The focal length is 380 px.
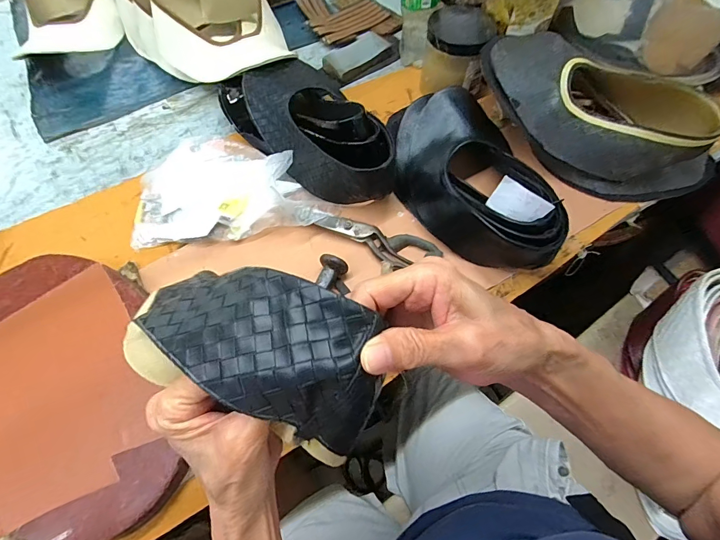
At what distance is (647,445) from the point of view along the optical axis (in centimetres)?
24.0

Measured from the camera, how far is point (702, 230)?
2.223 ft

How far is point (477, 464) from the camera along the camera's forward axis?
461 mm

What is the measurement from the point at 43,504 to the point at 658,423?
468 mm

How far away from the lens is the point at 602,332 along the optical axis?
646 mm

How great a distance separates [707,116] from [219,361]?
586 mm

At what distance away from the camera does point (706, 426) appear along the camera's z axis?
255 millimetres

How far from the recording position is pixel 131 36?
62.1cm

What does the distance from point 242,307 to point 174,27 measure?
52.6cm

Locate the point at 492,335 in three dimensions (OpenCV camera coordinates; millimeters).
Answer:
(64, 32, 184)

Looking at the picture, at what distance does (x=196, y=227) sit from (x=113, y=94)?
1.064ft

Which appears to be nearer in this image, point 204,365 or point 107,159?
point 204,365

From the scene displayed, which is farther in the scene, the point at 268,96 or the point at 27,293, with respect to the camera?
the point at 268,96

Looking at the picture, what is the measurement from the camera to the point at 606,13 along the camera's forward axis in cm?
51.8

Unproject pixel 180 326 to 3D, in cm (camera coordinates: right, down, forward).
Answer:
(-9.7, 3.1, 20.5)

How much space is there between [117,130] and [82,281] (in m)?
0.27

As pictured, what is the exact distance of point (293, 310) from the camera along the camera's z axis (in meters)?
0.19

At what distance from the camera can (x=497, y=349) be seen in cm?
18.3

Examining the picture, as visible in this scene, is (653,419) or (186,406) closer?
(186,406)

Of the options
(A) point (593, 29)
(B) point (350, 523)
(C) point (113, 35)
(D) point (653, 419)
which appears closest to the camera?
(D) point (653, 419)

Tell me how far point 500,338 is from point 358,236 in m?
0.28

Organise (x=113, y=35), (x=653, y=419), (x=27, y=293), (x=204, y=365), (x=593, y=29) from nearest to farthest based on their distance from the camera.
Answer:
(x=204, y=365)
(x=653, y=419)
(x=27, y=293)
(x=593, y=29)
(x=113, y=35)

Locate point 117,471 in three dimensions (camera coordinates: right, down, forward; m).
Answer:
(-0.208, 0.173, 0.326)
